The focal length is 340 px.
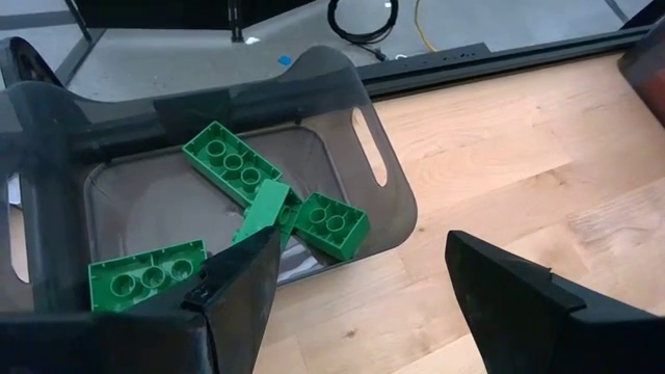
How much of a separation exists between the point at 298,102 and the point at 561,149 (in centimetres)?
27.1

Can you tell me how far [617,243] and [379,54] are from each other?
4.305 feet

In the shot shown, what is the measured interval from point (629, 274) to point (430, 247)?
0.189 metres

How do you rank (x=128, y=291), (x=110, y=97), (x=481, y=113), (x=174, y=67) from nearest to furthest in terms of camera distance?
(x=128, y=291) < (x=481, y=113) < (x=110, y=97) < (x=174, y=67)

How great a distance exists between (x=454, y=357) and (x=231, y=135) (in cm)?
22.5

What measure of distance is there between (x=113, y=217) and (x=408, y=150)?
23.6cm

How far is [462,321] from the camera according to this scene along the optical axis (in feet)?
0.823

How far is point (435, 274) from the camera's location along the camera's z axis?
0.261m

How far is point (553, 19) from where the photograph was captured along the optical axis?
5.939 feet

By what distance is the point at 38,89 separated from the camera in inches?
6.89

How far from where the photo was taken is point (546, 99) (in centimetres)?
36.2

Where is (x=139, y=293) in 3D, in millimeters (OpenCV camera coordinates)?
(-116, 61, 198)

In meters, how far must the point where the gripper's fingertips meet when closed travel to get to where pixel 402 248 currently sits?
0.163

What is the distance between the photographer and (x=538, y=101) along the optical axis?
0.359 meters

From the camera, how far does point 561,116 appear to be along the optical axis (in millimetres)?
357

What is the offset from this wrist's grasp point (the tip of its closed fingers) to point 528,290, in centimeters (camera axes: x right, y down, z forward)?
(2.8, 0.1, -4.3)

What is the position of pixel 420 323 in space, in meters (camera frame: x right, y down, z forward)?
(0.062, 0.096, 0.244)

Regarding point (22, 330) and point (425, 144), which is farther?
point (425, 144)

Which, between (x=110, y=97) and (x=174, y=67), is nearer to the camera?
(x=110, y=97)

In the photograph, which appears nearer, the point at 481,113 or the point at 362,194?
the point at 362,194

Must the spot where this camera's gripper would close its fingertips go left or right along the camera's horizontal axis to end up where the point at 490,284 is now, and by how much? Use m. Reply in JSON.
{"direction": "right", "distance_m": 0.027}

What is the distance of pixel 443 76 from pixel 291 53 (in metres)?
1.164

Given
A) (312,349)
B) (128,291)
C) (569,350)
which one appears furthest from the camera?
(312,349)

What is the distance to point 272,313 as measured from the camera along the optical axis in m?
0.228

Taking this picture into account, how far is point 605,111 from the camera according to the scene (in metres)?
0.375

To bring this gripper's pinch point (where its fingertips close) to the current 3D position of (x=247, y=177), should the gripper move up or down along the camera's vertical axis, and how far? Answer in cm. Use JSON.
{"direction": "up", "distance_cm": 2.9}

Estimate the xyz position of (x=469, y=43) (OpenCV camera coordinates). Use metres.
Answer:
(0.640, -0.706, 1.600)
